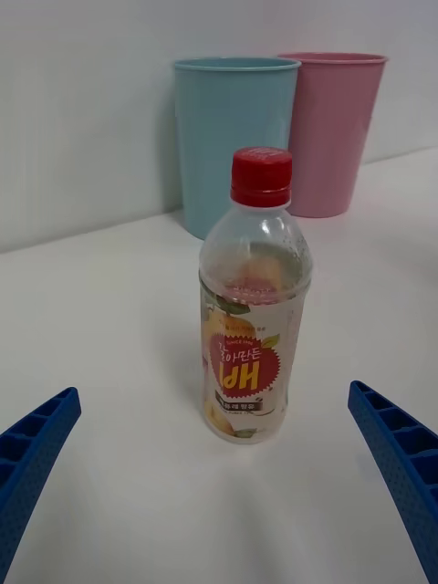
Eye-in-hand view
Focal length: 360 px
The bottle: how wide? Answer in m. Digits only. -> 0.061
